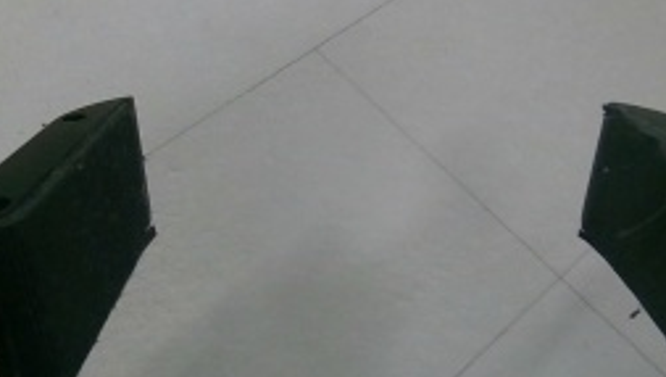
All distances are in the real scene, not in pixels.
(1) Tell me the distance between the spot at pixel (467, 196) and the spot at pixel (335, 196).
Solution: approx. 3.4 cm
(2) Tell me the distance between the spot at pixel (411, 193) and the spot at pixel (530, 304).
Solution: approx. 3.9 cm
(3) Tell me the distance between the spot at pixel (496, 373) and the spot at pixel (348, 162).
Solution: approx. 6.3 cm
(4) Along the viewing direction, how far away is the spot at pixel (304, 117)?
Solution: approx. 15.8 cm
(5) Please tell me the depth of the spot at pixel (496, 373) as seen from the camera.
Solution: approx. 12.6 cm
